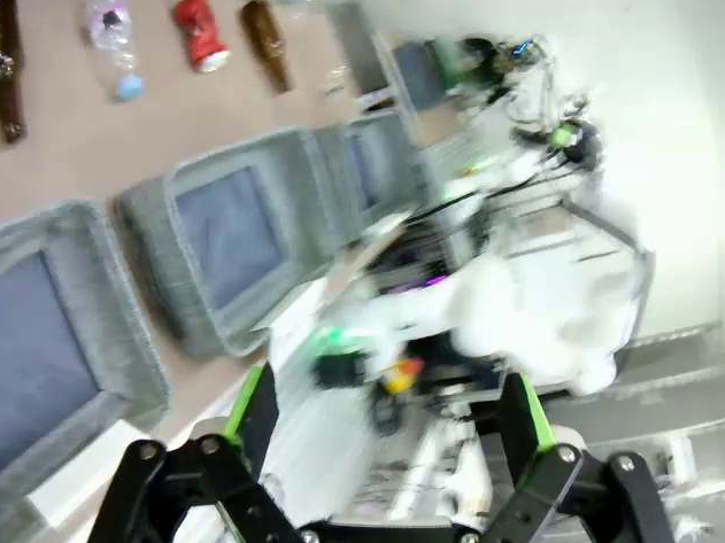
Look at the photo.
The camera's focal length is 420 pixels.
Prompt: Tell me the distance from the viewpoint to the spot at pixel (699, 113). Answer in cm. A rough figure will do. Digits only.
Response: 266

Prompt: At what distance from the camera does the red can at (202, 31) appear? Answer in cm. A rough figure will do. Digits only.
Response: 52

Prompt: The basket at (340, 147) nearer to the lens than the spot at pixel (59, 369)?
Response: Nope

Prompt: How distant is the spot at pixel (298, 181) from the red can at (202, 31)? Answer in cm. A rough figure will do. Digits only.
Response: 29

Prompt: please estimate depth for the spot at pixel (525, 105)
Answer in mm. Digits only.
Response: 3103

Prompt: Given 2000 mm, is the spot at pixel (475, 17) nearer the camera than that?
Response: Nope

